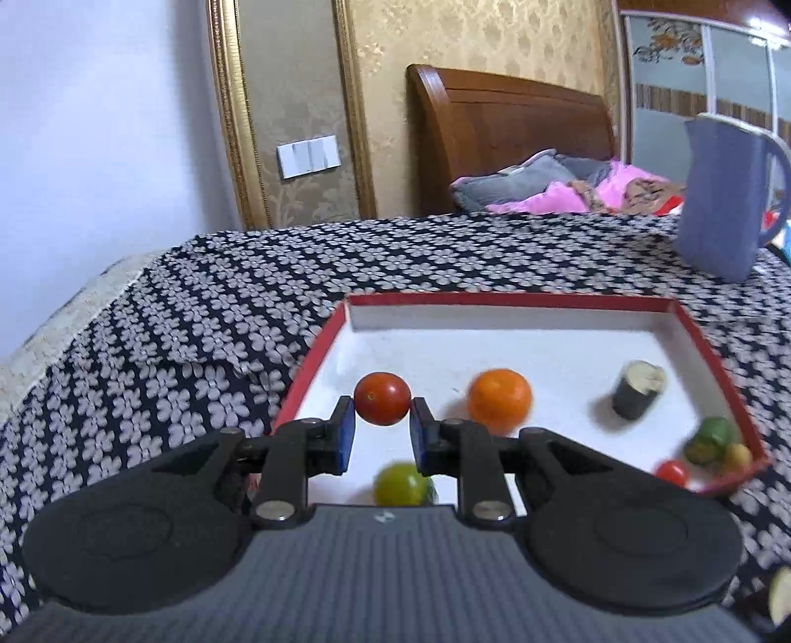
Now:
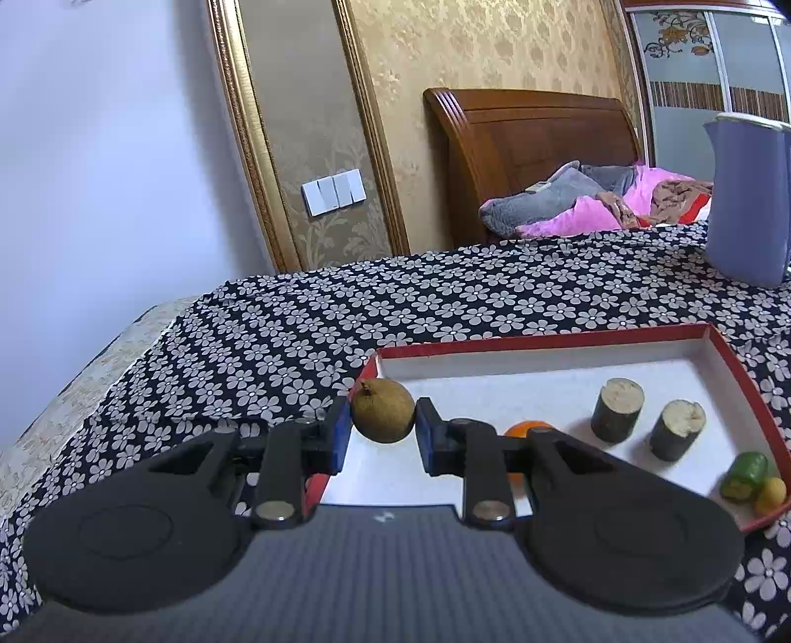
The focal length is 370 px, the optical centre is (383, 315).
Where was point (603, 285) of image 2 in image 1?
[571, 259]
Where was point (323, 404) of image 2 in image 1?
[289, 349]
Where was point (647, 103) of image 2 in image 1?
[630, 104]
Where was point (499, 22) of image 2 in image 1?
[491, 9]
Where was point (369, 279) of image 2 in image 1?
[339, 239]
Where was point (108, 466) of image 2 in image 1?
[69, 412]
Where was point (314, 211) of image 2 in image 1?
[287, 174]
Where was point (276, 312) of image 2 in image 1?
[244, 265]
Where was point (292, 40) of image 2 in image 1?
[283, 5]
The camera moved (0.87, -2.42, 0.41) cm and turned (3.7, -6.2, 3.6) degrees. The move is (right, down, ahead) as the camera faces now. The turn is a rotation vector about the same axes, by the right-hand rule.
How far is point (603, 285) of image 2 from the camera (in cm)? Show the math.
Match in image 1: (571, 259)
Lens distortion: too large to triangulate
Depth ≈ 40.4 cm
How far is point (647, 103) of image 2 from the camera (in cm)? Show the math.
Match in image 1: (630, 104)
Lens distortion: too large to triangulate
Depth ≈ 216.9 cm
